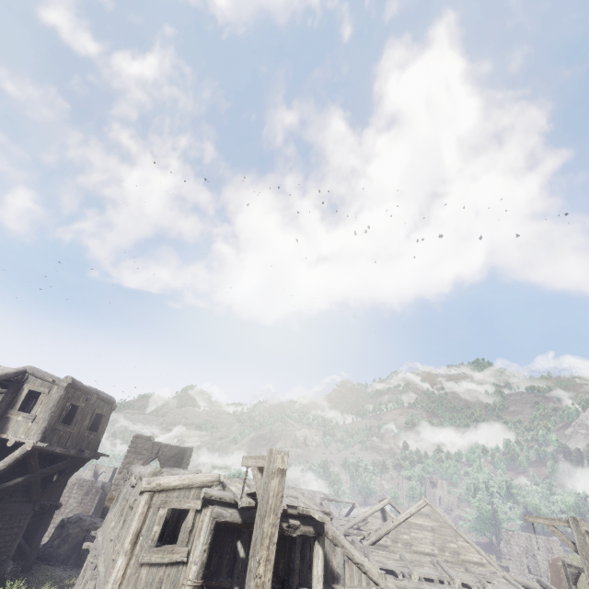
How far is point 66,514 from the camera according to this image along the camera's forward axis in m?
36.8

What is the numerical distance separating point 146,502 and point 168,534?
4922mm

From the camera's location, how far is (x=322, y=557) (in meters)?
10.8

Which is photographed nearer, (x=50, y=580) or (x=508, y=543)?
(x=50, y=580)

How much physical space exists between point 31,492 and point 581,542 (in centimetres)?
2275

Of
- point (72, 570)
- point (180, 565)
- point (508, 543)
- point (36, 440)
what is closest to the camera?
point (180, 565)

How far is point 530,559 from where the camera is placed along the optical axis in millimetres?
42062

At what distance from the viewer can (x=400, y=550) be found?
19.1m

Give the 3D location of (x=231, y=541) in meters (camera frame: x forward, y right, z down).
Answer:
(11.45, -2.45, 9.60)

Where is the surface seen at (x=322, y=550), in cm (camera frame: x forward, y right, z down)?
(1090, 104, 949)

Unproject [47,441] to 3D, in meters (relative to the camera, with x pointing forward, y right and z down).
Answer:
(13.69, -11.48, 6.82)

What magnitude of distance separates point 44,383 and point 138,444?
52.7 ft

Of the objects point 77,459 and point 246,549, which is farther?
point 77,459

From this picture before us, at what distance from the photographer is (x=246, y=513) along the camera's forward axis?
33.4ft

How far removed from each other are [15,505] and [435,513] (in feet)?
80.5

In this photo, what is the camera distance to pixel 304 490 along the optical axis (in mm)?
51281

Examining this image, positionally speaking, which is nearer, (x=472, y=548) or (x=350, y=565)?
(x=350, y=565)

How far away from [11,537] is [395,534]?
2164 cm

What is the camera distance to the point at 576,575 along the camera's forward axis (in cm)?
1458

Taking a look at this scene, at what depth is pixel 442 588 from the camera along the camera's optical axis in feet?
53.2

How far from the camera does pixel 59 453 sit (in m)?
14.3

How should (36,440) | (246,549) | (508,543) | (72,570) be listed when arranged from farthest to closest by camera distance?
(508,543) → (72,570) → (36,440) → (246,549)

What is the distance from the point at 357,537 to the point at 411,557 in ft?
17.4
